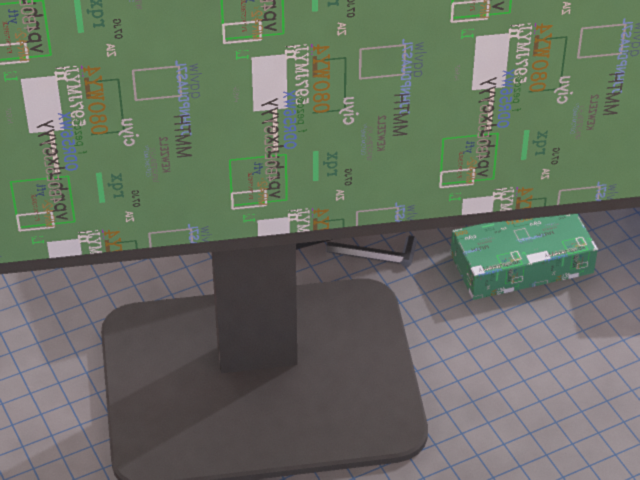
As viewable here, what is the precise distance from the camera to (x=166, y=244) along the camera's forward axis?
111.5 cm

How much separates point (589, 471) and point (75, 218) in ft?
1.284

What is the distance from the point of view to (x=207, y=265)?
4.322 ft

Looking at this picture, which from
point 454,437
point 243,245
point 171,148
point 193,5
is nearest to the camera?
point 193,5

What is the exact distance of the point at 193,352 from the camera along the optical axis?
1242mm

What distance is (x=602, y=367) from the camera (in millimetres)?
1245

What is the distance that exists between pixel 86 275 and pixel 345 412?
241 millimetres

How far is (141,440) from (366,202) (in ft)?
0.769

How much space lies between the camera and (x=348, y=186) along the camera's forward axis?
3.614ft

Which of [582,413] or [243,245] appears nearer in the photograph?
[243,245]

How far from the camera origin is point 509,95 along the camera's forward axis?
106.6 centimetres

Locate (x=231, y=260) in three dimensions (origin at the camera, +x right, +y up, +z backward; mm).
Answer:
(-59, -14, -1148)

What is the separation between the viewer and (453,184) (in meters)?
1.114

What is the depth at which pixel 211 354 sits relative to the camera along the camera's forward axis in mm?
1241

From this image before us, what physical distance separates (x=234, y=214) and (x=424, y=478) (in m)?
0.230

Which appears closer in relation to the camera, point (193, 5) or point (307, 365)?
point (193, 5)

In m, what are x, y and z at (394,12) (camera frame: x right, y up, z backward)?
(0.044, 0.133, -1.007)

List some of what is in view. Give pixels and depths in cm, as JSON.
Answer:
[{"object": "box", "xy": [522, 253], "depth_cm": 128.8}]
